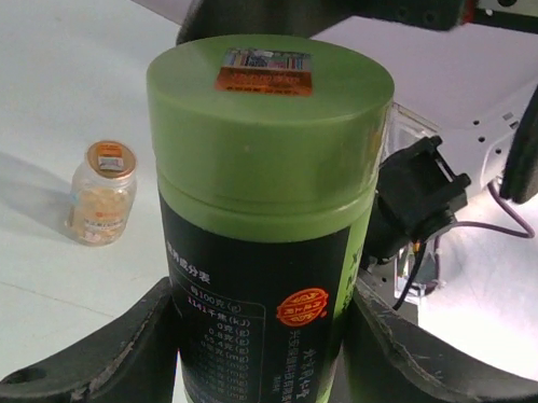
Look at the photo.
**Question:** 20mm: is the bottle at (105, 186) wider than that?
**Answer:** Yes.

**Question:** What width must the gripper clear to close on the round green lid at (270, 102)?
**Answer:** Around 43mm.

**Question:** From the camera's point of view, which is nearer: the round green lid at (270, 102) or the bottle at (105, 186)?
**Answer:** The round green lid.

